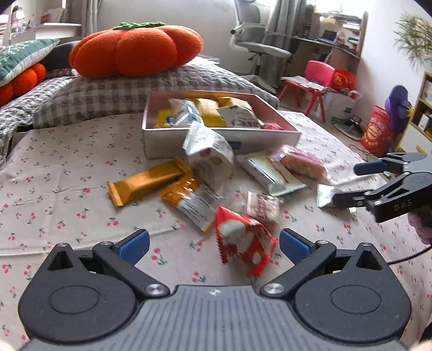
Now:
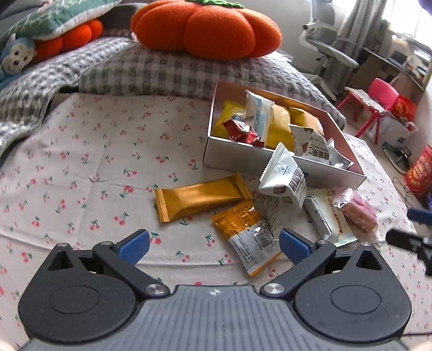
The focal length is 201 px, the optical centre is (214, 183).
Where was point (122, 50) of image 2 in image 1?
[65, 86]
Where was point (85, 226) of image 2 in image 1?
[54, 227]
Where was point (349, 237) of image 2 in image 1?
[298, 185]
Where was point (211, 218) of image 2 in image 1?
[158, 195]
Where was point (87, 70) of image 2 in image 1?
[38, 108]
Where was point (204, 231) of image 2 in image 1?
[155, 206]
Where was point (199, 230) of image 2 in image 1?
[150, 206]
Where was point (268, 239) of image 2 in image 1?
[212, 197]
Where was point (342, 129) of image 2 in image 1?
[276, 107]
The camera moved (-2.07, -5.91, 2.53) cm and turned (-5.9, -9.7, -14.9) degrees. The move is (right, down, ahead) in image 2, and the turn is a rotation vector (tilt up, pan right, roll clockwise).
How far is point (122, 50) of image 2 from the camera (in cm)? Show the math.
Match in image 1: (65, 86)
Lens distortion: too large to triangulate
Depth ~ 36.6 cm
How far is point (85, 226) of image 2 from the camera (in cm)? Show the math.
Match in image 1: (54, 227)
Lens distortion: too large to triangulate
Depth ~ 18.0 cm
